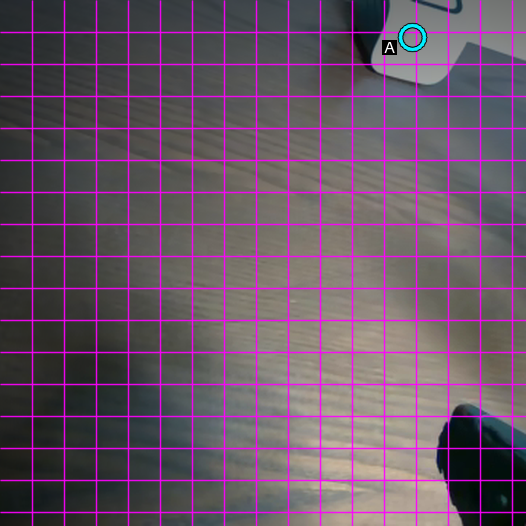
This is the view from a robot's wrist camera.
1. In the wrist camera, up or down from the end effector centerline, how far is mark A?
Up: 6.9 cm
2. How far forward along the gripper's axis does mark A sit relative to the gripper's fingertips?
40.3 cm
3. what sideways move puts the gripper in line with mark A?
Right: 18.2 cm
